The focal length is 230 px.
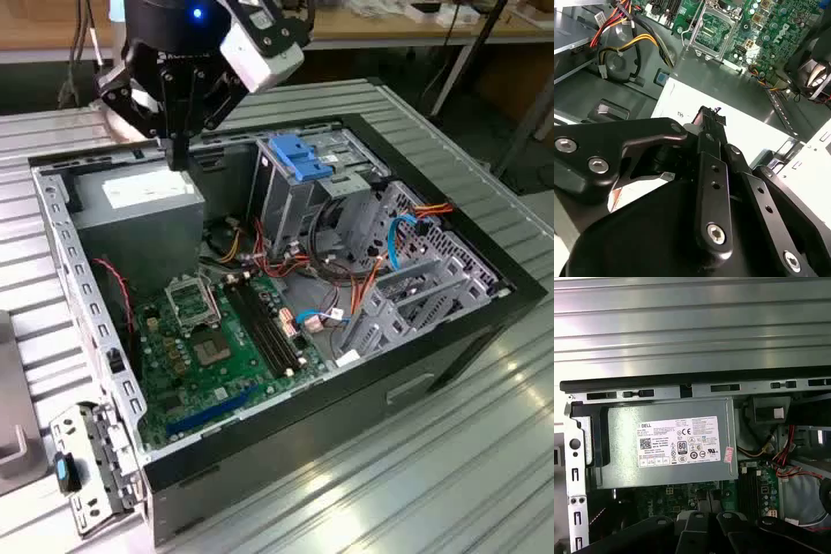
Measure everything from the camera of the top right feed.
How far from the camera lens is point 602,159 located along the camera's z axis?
2.93 inches

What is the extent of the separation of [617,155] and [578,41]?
0.792ft

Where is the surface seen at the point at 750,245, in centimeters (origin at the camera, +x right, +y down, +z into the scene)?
(1.9, 3.5, 7.4)

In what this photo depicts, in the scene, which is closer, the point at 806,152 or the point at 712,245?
the point at 712,245

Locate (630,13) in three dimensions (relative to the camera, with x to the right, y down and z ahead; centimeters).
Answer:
(-7.6, -15.2, 27.5)

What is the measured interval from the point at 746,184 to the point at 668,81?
133 millimetres

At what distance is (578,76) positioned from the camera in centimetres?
31.2

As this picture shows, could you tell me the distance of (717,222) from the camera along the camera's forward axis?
6.7cm

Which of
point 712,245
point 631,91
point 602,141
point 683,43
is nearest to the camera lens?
point 712,245

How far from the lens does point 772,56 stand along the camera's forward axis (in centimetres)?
30.7

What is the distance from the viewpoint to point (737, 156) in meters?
0.122

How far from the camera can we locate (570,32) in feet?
0.888

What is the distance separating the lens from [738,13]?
0.287m

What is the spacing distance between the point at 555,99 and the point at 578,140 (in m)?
0.201

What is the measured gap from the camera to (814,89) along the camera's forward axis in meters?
0.216

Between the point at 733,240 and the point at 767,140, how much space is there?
6.58 inches

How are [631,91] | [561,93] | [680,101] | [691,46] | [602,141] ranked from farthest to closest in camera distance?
[631,91]
[691,46]
[561,93]
[680,101]
[602,141]

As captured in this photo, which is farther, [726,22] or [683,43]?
[683,43]

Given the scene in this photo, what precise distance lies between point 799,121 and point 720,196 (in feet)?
0.669

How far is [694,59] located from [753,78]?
0.332ft

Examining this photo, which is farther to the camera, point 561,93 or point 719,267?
point 561,93

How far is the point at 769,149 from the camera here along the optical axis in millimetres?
230

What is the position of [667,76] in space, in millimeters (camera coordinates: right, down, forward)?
(-38, -96, 349)
